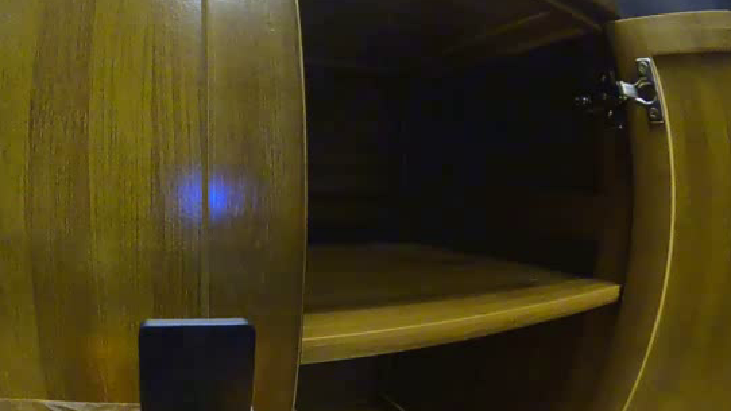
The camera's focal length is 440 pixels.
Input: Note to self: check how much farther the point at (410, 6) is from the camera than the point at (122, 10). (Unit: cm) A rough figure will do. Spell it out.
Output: Seventeen centimetres.
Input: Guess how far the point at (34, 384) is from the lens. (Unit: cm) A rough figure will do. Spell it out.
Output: Ten centimetres.
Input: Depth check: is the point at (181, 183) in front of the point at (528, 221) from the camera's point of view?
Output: Yes.
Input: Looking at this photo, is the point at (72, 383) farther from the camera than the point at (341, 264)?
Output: No.
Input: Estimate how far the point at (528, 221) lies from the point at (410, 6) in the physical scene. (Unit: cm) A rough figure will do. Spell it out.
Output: Twenty-two centimetres.
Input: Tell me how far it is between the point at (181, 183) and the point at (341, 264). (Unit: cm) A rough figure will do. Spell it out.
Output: Twenty-four centimetres.
